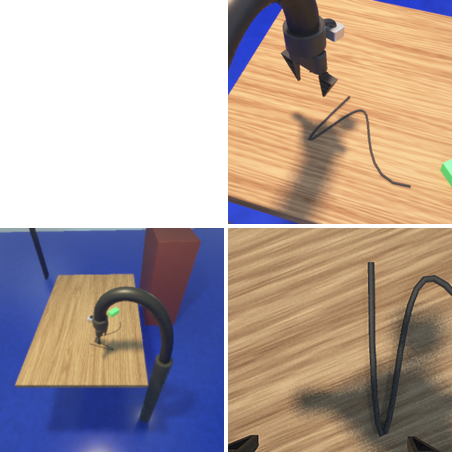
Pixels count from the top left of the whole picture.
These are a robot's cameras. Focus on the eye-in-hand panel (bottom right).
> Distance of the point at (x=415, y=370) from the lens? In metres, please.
0.201
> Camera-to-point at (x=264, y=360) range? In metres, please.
0.209
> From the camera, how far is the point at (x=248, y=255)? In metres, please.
0.200
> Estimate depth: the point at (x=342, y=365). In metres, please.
0.205
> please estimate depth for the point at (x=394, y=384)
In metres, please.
0.199
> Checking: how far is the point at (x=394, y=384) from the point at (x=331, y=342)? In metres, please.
0.063
